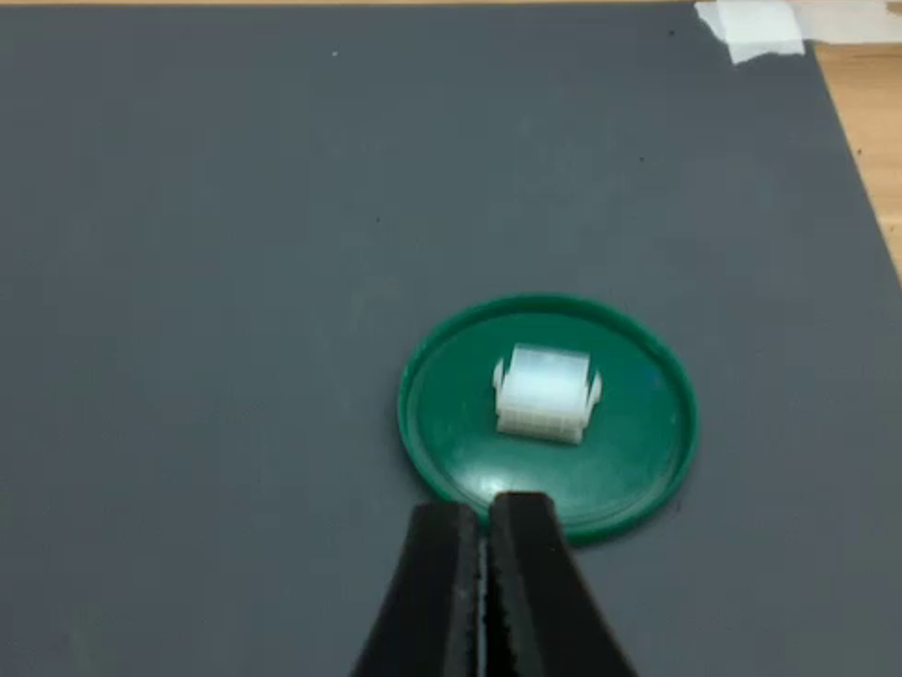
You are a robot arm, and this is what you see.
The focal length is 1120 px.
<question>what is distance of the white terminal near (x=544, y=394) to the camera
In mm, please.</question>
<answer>Estimated at 322 millimeters.</answer>
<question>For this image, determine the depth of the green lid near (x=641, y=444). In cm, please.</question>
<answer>It's about 32.4 centimeters away.</answer>
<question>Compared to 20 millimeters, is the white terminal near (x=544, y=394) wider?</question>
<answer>yes</answer>
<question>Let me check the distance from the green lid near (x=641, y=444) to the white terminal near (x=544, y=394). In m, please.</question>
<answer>Somewhere around 0.032 meters.</answer>
